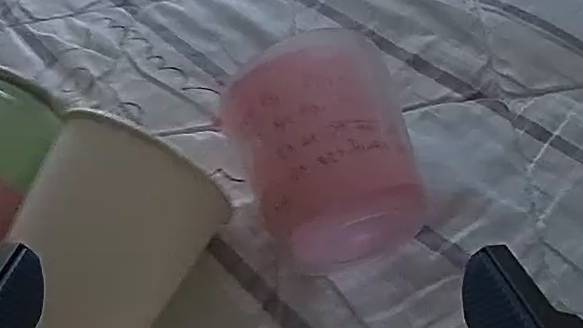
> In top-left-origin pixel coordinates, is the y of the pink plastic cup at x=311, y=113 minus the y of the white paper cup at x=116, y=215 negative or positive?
Negative.
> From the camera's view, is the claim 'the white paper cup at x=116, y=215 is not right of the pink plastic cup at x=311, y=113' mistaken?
No.
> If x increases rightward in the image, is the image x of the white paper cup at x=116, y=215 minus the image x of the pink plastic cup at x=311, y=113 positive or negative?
Negative.
